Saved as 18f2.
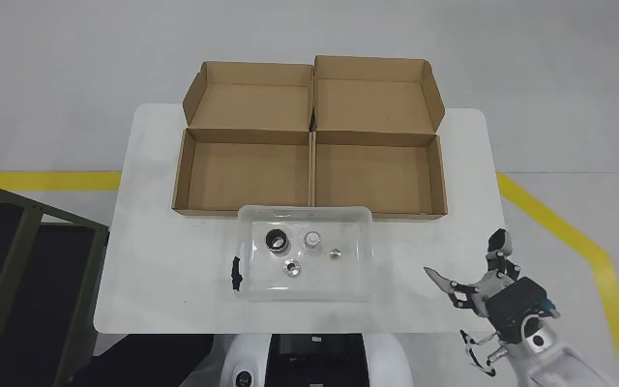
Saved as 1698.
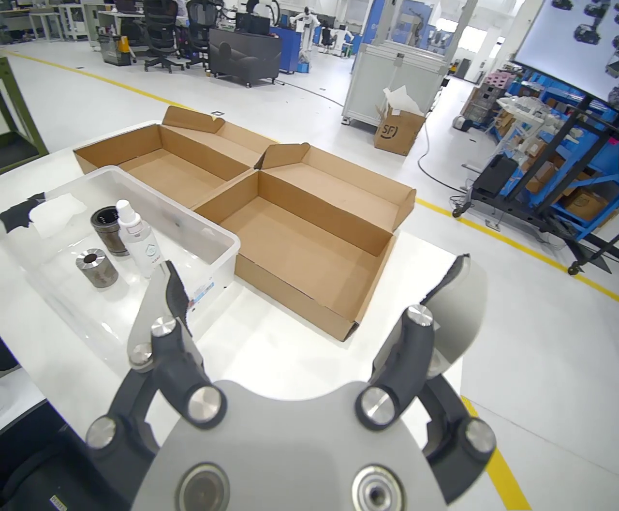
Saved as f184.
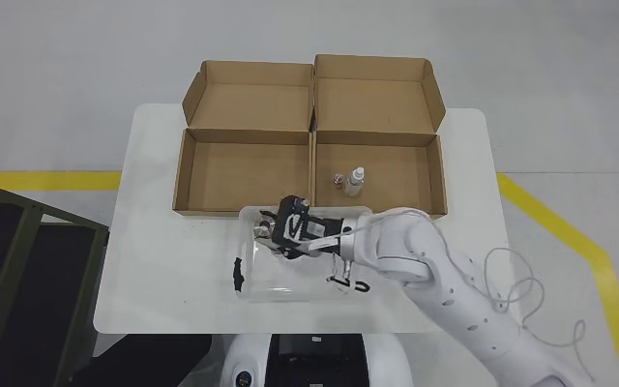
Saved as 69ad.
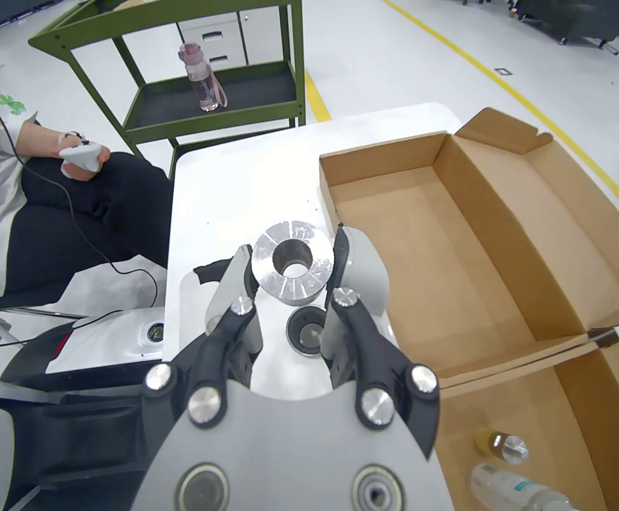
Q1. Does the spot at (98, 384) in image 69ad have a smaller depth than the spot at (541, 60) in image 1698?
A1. Yep

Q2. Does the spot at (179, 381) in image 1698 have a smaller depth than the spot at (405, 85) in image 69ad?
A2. Yep

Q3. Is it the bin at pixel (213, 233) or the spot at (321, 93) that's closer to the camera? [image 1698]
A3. bin at pixel (213, 233)

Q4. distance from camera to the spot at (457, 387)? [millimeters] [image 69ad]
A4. 198

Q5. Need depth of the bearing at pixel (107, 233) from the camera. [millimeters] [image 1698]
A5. 344

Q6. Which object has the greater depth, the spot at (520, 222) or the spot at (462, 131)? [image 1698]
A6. spot at (462, 131)

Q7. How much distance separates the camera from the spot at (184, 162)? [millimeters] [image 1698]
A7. 595

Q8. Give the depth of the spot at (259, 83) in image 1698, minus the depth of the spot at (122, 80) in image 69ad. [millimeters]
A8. 1567

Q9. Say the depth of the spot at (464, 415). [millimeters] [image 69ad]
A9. 235

